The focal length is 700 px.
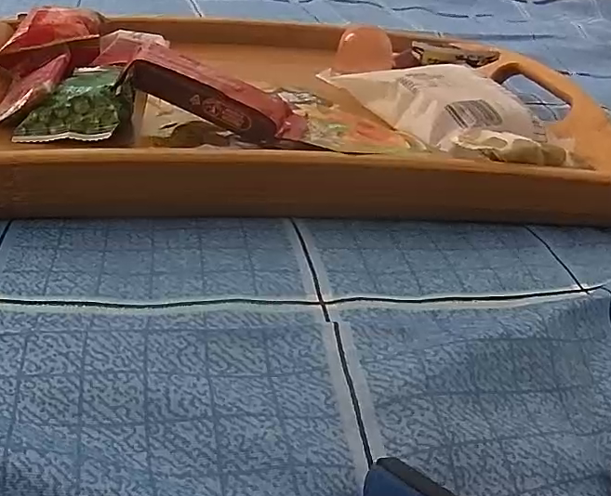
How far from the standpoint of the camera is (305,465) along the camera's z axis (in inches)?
6.38

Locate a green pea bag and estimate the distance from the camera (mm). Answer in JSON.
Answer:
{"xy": [78, 113], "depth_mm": 297}

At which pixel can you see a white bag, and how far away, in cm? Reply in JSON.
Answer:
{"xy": [445, 109], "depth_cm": 33.5}

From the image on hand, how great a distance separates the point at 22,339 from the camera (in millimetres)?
186

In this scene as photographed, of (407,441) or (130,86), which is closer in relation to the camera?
(407,441)

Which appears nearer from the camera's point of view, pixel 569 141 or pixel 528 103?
pixel 569 141

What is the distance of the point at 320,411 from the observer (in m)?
0.18

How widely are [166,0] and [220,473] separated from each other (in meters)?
0.57

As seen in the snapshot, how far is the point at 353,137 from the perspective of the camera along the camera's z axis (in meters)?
0.32

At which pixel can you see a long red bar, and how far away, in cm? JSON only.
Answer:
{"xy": [213, 95], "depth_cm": 29.6}

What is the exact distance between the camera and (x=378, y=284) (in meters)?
0.24

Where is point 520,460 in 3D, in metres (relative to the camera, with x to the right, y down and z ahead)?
(0.060, 0.055, 0.175)

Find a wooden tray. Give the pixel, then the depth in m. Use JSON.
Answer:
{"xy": [269, 188], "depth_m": 0.269}

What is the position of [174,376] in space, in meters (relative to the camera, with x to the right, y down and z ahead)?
(-0.035, 0.034, 0.182)

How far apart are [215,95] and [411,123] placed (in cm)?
10.5

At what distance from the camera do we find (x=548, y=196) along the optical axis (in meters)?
0.30

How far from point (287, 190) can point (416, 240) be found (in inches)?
2.15

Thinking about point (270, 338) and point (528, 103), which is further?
point (528, 103)

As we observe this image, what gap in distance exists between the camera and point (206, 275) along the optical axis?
0.23 metres

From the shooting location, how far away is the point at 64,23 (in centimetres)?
37.1

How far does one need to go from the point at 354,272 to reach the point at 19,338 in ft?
0.39

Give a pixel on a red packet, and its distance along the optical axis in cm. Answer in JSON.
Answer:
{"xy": [50, 30], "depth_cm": 36.7}
